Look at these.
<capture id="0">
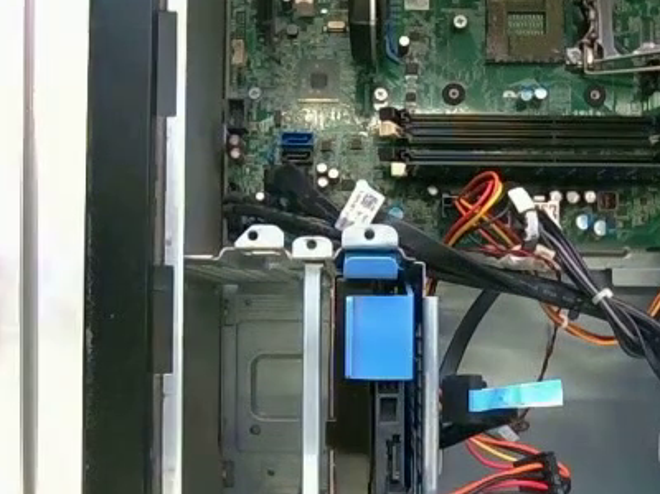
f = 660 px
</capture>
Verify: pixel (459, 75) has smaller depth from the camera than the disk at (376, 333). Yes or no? no
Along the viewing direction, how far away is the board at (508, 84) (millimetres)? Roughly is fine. Estimated at 349 millimeters.
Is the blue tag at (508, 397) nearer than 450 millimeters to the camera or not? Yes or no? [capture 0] yes
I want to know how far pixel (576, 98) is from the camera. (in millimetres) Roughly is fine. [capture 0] Approximately 346 millimeters.
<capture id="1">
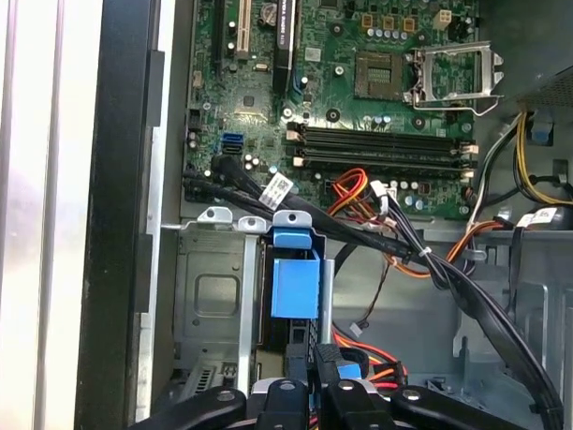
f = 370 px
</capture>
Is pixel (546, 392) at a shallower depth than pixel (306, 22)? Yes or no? yes
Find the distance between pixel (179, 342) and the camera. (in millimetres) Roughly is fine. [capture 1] Approximately 308 millimeters.
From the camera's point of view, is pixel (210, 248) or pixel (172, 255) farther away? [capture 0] That's pixel (210, 248).
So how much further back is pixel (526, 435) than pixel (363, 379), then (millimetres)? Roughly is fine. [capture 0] 144 millimeters, approximately.
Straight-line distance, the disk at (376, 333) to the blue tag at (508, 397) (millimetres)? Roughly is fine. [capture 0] Close to 44 millimeters.
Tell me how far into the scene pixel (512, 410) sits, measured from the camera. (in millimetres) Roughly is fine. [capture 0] 189 millimeters.
